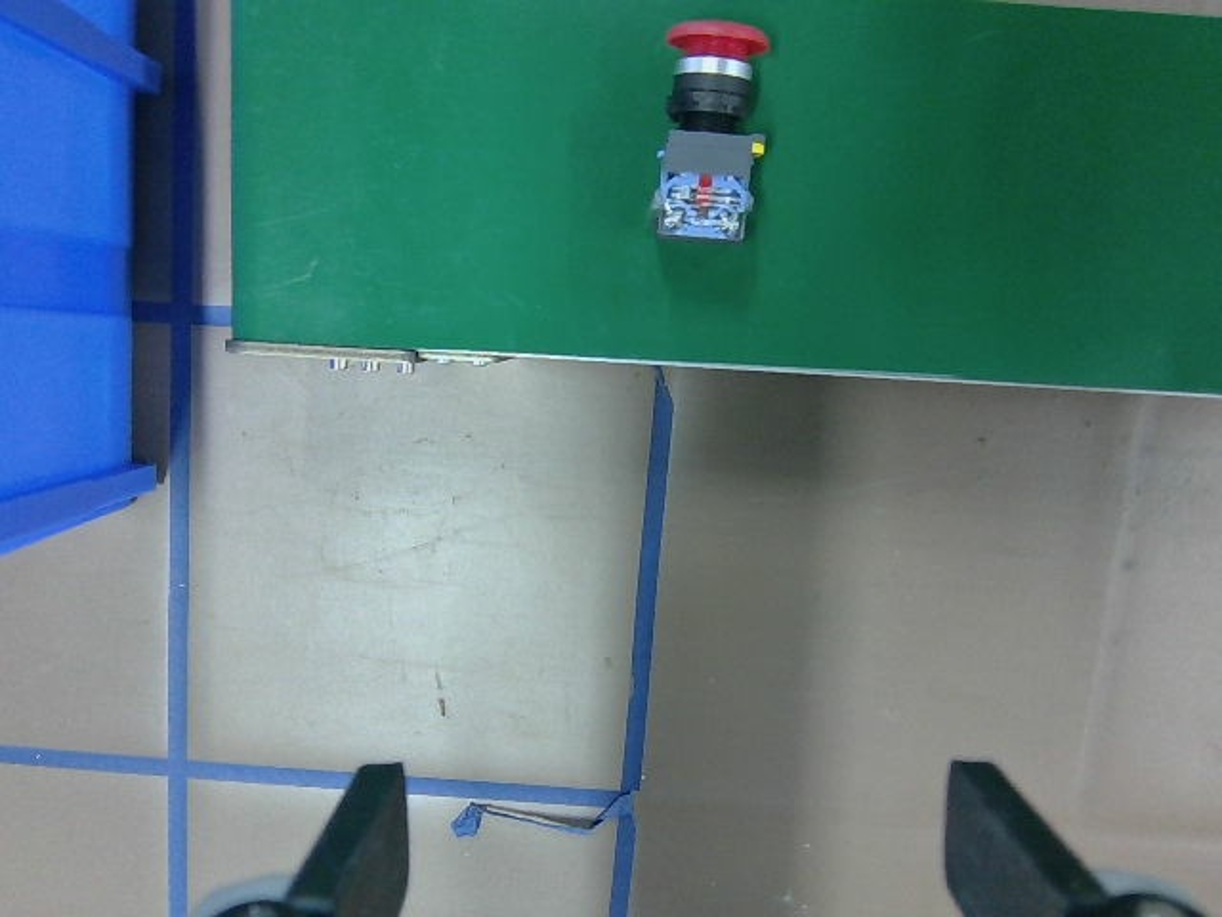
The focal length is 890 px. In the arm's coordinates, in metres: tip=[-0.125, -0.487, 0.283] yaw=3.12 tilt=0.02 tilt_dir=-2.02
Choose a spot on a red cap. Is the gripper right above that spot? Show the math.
Red cap: pixel (701, 37)
Going straight down, the gripper lands at: (640, 520)
Offset right in the image ≈ 0.024 m
Offset up in the image ≈ 0.202 m
Image right, in the arm's axes = (cos(yaw), sin(yaw)) = (cos(3.12), sin(3.12)) = (-1.000, 0.022)
Image up, in the arm's axes = (-sin(yaw), cos(yaw)) = (-0.022, -1.000)
Move = offset right × image right + offset up × image up = 0.024 × (-1.000, 0.022) + 0.202 × (-0.022, -1.000) = (-0.028, -0.201) m
Target = tip + move = (-0.125, -0.487) + (-0.028, -0.201) = (-0.153, -0.688) m
Distance to move = √((-0.028)² + (-0.201)²) = 0.203 m
Lined up (within 0.02 m)? 0.203 ≥ 0.02, so no
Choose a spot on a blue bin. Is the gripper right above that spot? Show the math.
Blue bin: pixel (73, 71)
Going straight down, the gripper lands at: (640, 520)
Offset right in the image ≈ -0.231 m
Offset up in the image ≈ 0.202 m
Image right, in the arm's axes = (cos(yaw), sin(yaw)) = (cos(3.12), sin(3.12)) = (-1.000, 0.022)
Image up, in the arm's axes = (-sin(yaw), cos(yaw)) = (-0.022, -1.000)
Move = offset right × image right + offset up × image up = -0.231 × (-1.000, 0.022) + 0.202 × (-0.022, -1.000) = (0.227, -0.207) m
Target = tip + move = (-0.125, -0.487) + (0.227, -0.207) = (0.102, -0.694) m
Distance to move = √(0.227² + (-0.207)²) = 0.307 m
Lined up (within 0.02 m)? 0.307 ≥ 0.02, so no
